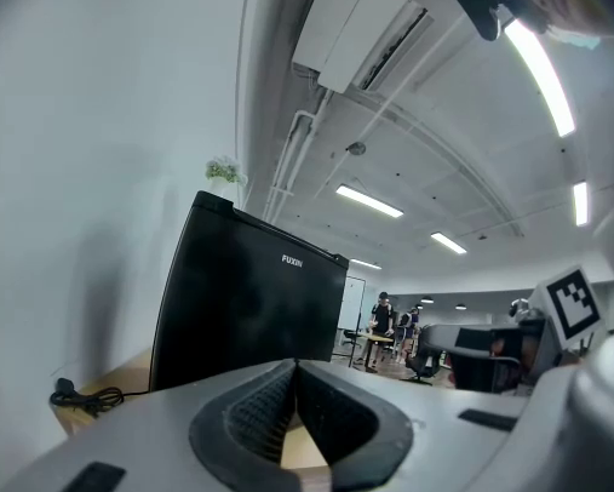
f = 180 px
From the lens, the point at (396, 229) is about 15.9 ft away.
From the lens, the point at (425, 262) is about 16.3 ft away.
The distance between the camera and the point at (244, 262) comes out to 1.0 ft.
Between the point at (217, 189) and the point at (293, 199), the one more in the foreground is the point at (217, 189).
